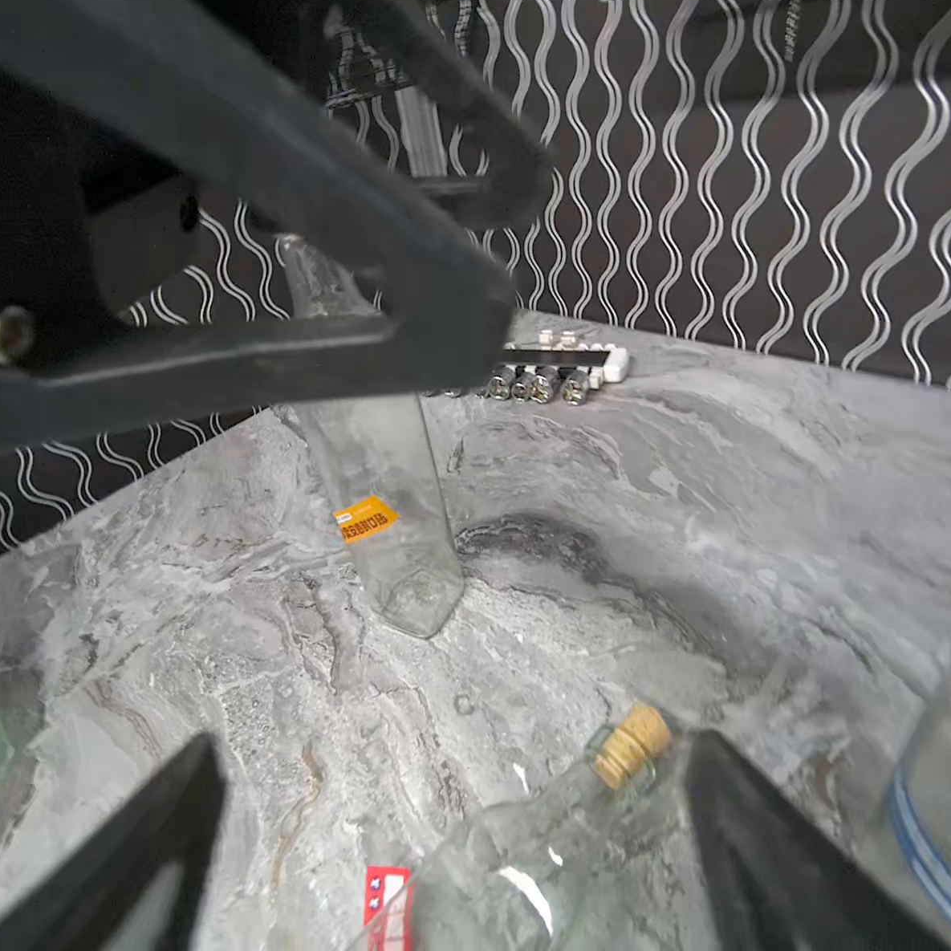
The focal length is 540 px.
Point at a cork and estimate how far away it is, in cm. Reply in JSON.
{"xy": [636, 745], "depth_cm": 24.9}
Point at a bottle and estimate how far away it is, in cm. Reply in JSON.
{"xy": [496, 892], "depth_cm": 24.5}
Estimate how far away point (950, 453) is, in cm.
40.5
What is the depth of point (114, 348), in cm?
7.7
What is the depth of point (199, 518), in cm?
51.8
